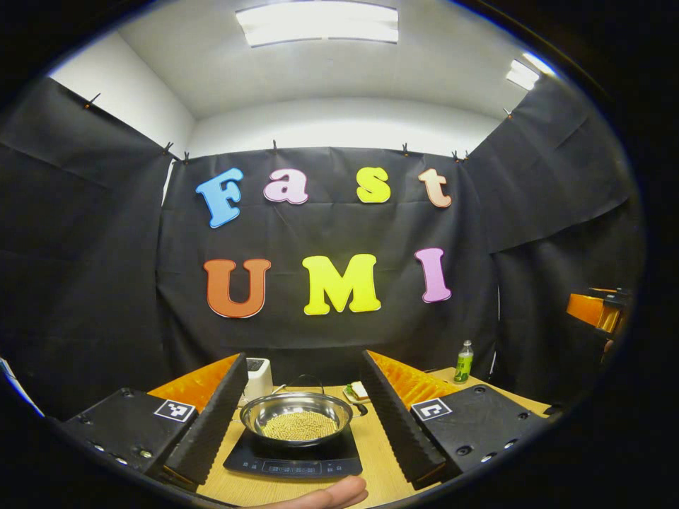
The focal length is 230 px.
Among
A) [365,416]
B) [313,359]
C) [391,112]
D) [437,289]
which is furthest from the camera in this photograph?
[391,112]

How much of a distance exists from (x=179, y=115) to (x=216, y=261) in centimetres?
254.0

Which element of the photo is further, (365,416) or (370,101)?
(370,101)

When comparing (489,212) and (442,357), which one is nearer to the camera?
(442,357)

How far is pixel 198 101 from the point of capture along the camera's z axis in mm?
1835

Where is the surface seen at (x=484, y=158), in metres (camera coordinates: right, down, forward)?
(1.040, -0.747, 1.196)

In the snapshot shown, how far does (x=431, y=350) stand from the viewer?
928mm

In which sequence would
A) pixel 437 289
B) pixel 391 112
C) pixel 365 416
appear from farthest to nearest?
pixel 391 112 > pixel 437 289 > pixel 365 416

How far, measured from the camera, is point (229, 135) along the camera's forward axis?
1990 millimetres

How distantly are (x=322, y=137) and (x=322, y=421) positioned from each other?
2.312 meters

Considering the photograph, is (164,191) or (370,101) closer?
(164,191)

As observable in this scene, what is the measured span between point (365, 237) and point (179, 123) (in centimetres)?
273.3

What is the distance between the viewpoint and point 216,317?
0.871m

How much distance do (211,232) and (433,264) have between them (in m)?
1.138

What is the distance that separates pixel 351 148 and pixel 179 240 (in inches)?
47.97

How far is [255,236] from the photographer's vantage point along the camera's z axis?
1043 millimetres

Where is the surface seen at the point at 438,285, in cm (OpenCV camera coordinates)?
(49.9, 17.0, 105.0)

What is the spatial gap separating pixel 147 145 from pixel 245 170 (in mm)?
664

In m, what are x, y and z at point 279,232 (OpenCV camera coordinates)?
(-0.294, -0.121, 1.072)

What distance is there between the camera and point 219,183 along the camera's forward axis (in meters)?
1.105

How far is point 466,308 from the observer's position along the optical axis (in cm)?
103.7

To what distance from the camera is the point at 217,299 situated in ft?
2.927

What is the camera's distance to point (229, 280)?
0.940 meters
